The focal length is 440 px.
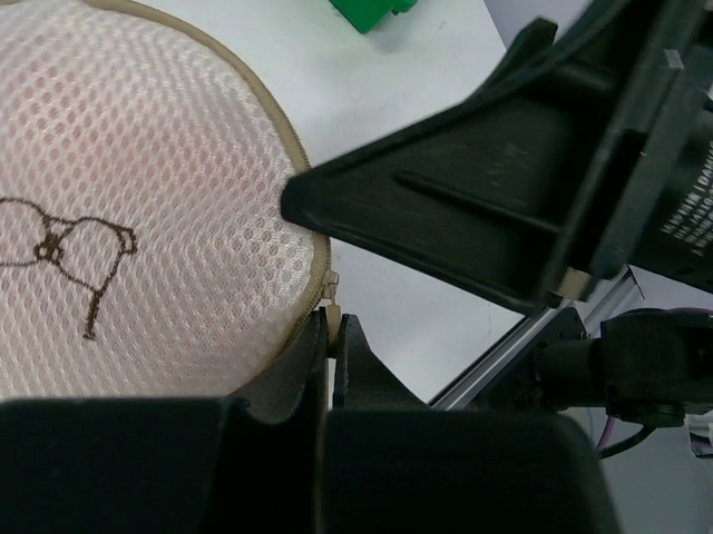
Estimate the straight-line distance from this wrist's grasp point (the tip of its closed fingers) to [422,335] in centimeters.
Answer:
23.3

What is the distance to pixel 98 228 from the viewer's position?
0.14 m

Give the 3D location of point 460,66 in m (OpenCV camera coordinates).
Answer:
(0.123, -0.238, 0.506)

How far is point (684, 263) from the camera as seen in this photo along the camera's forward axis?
145mm

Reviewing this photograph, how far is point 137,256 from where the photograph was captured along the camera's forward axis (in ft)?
0.45

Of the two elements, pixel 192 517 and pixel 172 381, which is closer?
pixel 192 517

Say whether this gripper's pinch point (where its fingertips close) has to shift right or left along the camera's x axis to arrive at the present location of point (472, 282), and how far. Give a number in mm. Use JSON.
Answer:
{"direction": "right", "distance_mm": 40}

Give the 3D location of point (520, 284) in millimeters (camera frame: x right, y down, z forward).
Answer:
(48, 4, 126)

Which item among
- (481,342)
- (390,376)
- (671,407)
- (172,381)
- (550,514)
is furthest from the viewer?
(481,342)

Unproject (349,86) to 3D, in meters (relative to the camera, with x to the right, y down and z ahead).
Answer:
(-0.005, -0.166, 0.392)

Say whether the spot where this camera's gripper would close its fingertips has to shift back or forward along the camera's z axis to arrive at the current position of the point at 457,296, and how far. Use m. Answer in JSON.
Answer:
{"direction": "forward", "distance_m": 0.258}

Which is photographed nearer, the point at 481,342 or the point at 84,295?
the point at 84,295

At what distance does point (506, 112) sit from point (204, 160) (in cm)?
9.4

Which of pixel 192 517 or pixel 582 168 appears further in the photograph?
pixel 582 168

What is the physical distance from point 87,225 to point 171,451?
12.9cm

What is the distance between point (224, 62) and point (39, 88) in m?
0.06

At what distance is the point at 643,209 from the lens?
0.12 m

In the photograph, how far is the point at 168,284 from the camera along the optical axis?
0.451 ft

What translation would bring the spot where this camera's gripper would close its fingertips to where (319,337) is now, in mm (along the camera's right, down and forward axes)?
(-4, 0, -32)

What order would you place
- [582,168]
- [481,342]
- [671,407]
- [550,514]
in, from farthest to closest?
[481,342]
[671,407]
[582,168]
[550,514]

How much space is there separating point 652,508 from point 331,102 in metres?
0.58

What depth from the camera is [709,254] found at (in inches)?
5.49

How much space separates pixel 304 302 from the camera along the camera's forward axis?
0.14m

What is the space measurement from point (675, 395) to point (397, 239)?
30.1 centimetres

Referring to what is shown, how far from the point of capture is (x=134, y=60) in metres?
0.14

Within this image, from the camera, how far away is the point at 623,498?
47.8 cm

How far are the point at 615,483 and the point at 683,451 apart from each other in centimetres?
18.9
